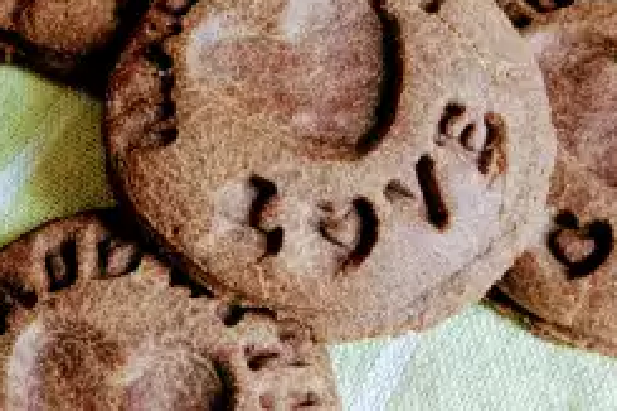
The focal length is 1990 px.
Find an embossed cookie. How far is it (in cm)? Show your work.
Pixel: (333, 127)
Opposite edges: (137, 31), (540, 228)
Size in the image = √((540 - 137)² + (228 - 31)²) = 449 px
Real size ≈ 6.0 cm
Depth = focal length · real size / size in the image = 1990 · 6.0 / 449 = 26.6 cm
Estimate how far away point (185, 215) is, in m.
0.263
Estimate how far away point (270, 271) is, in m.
0.258
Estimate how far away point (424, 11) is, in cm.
27.3
